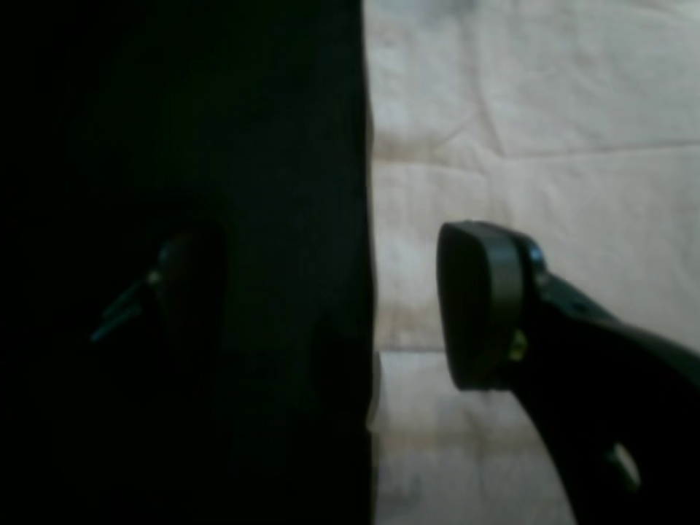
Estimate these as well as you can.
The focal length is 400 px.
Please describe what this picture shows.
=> The picture shows a dim, blurry view of two dark gripper fingers, one over a very dark area and the other over a pale, creased, cloth-like surface.
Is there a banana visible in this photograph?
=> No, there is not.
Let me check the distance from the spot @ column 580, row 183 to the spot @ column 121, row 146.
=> approx 237 mm
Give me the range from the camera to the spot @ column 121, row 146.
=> 202 mm, roughly.
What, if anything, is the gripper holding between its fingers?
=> The gripper does not appear to be holding anything.
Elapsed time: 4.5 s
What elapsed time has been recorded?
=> The recorded elapsed time is 4.5 s.
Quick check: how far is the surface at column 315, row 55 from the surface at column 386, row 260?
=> Around 115 mm, point to point.
